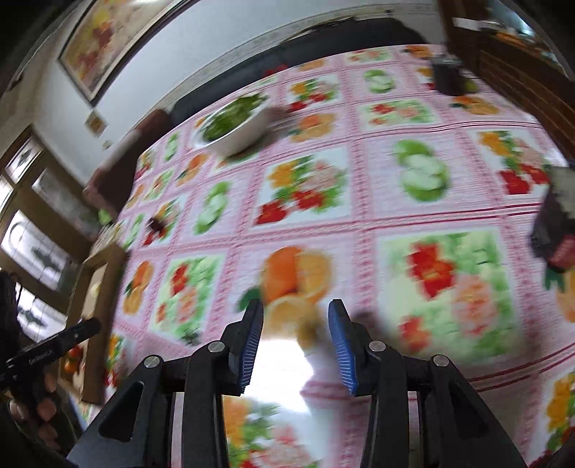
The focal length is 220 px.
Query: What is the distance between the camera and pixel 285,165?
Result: 25.5 cm
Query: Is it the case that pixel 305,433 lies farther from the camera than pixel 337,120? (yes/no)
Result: no
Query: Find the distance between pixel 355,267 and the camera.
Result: 15.3 cm
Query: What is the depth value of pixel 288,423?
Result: 11.0 cm
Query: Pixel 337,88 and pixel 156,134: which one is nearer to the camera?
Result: pixel 337,88
